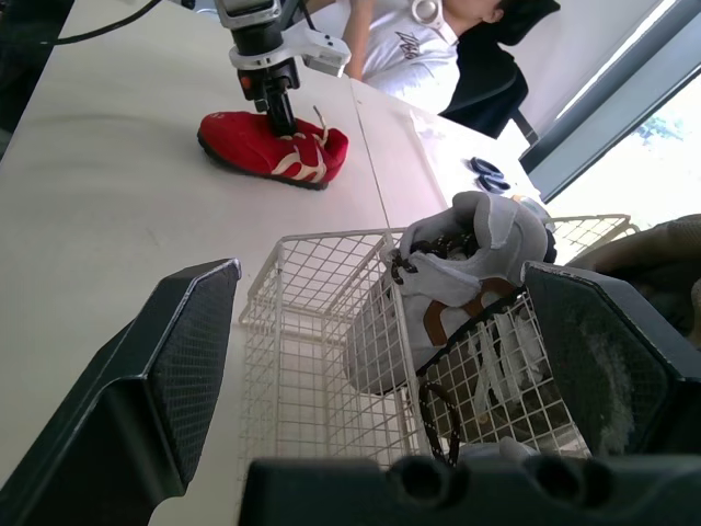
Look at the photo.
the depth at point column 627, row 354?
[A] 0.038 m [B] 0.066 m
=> B
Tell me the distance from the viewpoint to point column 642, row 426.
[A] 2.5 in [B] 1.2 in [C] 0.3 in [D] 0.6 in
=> A
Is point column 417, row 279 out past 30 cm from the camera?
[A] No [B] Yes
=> A
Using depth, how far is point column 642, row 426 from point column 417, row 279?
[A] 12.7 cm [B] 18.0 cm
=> B
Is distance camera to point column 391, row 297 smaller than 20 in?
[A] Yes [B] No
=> A
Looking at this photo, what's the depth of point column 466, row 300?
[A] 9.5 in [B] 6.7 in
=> A
